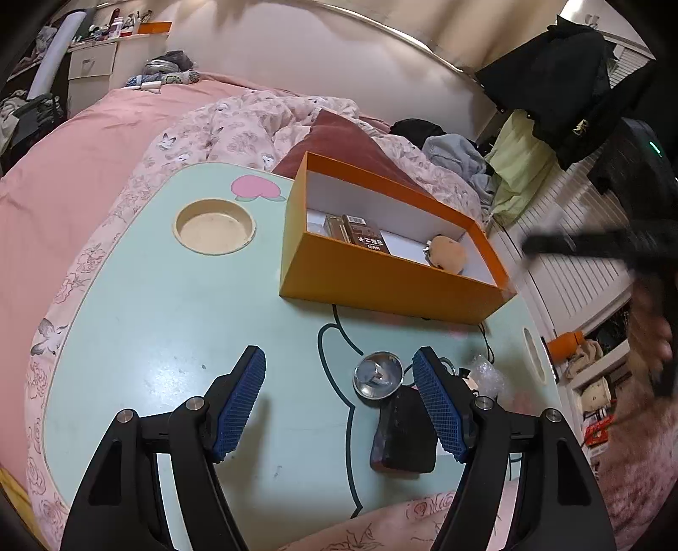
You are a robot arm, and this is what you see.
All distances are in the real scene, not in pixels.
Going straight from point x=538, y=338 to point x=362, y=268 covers 15.3 in.
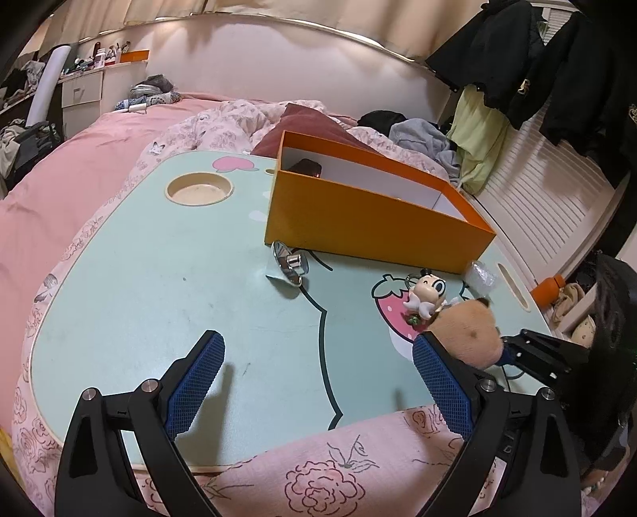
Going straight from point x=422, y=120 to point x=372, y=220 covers 47.7 in.
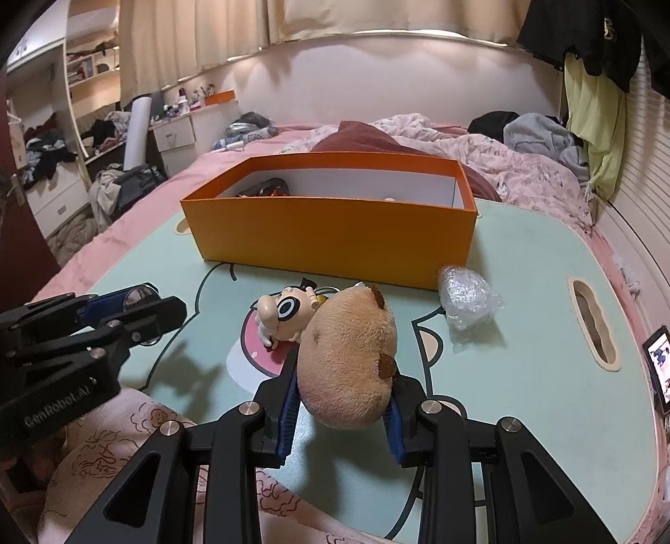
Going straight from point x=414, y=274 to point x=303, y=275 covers 3.4 in.
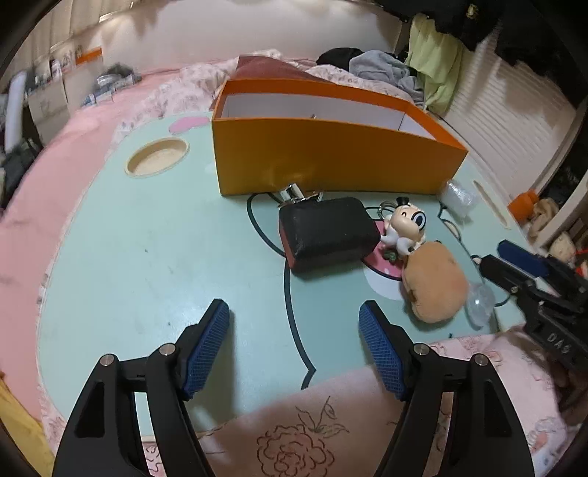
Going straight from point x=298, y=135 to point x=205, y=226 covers 3.6 in.
